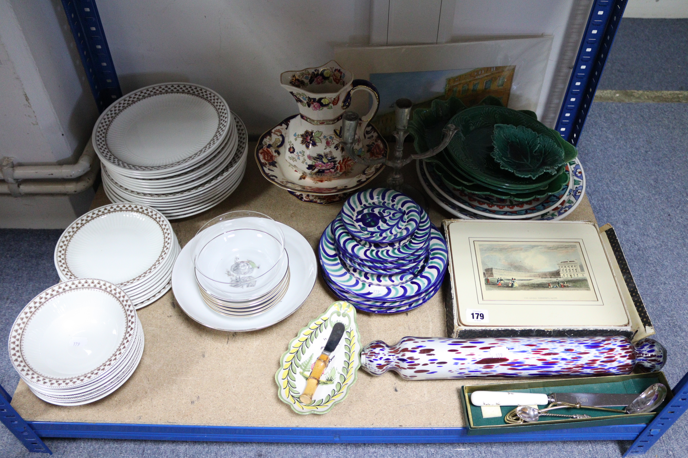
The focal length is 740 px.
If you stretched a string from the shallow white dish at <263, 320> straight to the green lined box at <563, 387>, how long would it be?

About 430 mm

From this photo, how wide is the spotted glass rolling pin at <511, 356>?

About 54 mm

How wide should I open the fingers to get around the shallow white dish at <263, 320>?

About 204 mm

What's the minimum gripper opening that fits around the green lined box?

About 66 mm

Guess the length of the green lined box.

About 286 mm

